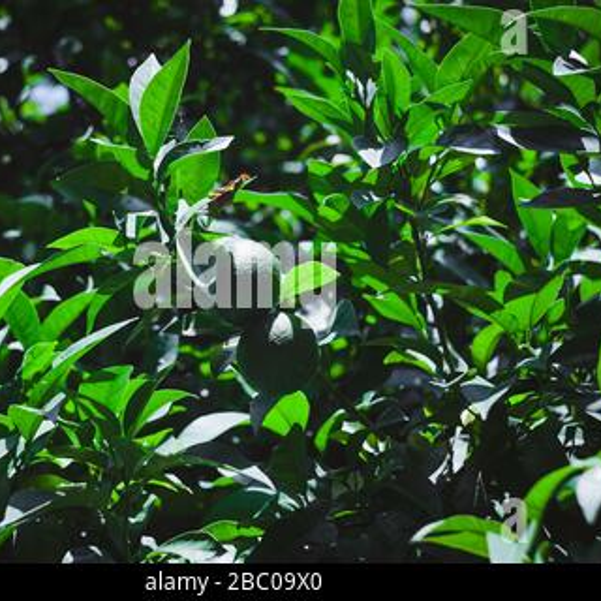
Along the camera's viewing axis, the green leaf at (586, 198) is 0.958 m out.
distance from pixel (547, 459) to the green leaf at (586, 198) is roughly 0.168 m
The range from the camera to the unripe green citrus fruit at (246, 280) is 0.919 m.
